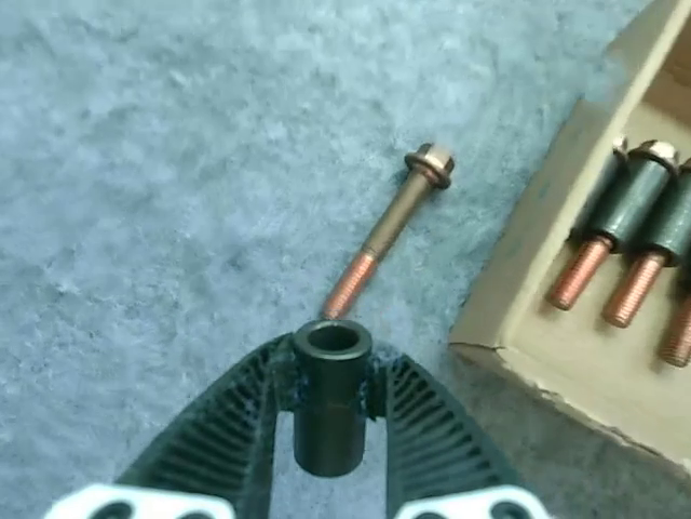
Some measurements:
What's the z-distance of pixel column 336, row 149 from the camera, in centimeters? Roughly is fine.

Approx. 19 cm.

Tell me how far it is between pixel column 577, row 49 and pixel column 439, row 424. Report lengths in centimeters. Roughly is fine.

Approx. 19 cm.

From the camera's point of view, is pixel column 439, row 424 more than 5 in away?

No.

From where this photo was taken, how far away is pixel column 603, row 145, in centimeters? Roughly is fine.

Approx. 15 cm.

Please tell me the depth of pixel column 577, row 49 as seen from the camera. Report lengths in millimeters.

Approx. 210 mm.

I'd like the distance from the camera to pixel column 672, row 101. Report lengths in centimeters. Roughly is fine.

Approx. 21 cm.

